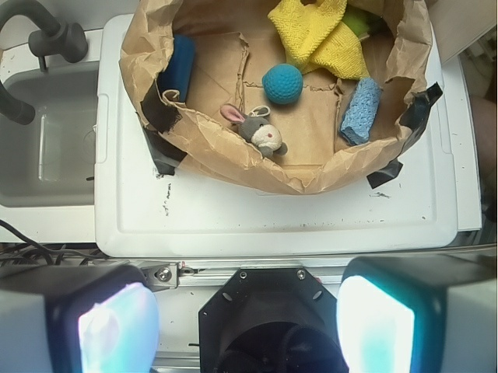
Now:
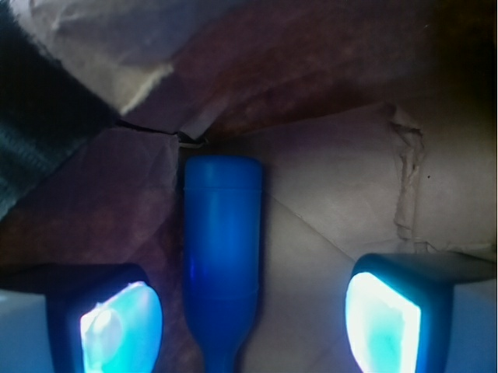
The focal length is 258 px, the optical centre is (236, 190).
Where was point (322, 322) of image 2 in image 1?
[208, 109]
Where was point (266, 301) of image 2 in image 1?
[187, 103]
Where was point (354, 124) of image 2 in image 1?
[229, 42]
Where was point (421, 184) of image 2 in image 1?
[247, 64]
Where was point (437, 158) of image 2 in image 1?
[253, 56]
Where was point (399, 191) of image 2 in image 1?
[240, 65]
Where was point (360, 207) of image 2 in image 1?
[227, 69]
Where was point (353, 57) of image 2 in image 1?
[233, 19]
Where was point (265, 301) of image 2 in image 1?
[187, 103]
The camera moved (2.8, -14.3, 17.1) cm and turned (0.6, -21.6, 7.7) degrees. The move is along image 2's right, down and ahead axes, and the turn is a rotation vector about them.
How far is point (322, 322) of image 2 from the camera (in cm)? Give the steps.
Match in image 1: (208, 109)
Lens distortion: small
Corrected for the turn = (208, 109) rotated by (-0.6, 21.6, -7.7) degrees = (296, 108)
Parallax in y = 108 - 322 = -214 px
Pixels from centre = 108 - 190 = -82 px
Depth = (focal length * move down - pixels from centre * move ahead) / parallax = (258 * (-14.3) - (-82) * 17.1) / (-214) = (-3689.4 - (-1402.2)) / (-214) = -2287.2 / (-214) = 10.7 cm
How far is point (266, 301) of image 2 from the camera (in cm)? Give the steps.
Match in image 1: (187, 103)
Lens distortion: small
Corrected for the turn = (187, 103) rotated by (-0.6, 21.6, -7.7) degrees = (274, 107)
Parallax in y = 107 - 301 = -194 px
Pixels from centre = 107 - 190 = -83 px
Depth = (focal length * move down - pixels from centre * move ahead) / parallax = (258 * (-14.3) - (-83) * 17.1) / (-194) = (-3689.4 - (-1419.3)) / (-194) = -2270.1 / (-194) = 11.7 cm
